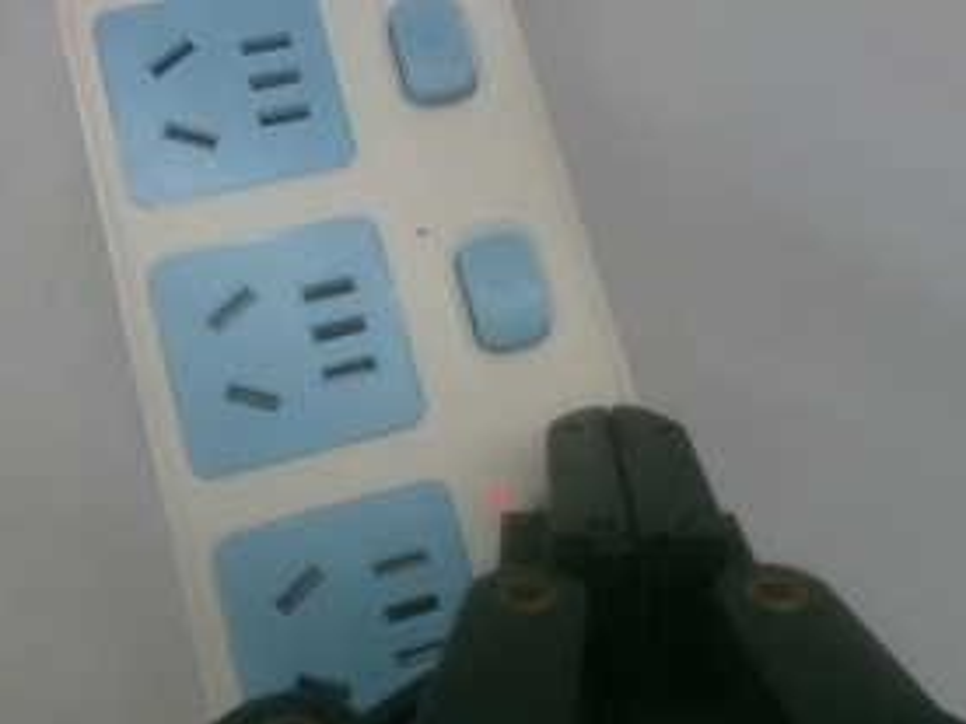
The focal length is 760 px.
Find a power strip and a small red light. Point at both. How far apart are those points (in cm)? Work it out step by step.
Power strip: at (274, 351), depth ≈ 10.9 cm
Small red light: at (498, 494), depth ≈ 10.9 cm
Offset in the image plane ≈ 3.8 cm
Depth offset = 10.9 - 10.9 = 0.0 cm
Distance = √(offset in the image plane² + depth offset²) = √(3.8² + 0.0²) = 3.8 cm
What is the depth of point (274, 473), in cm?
10.7
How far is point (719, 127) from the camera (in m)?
0.157
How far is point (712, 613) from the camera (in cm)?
7.2
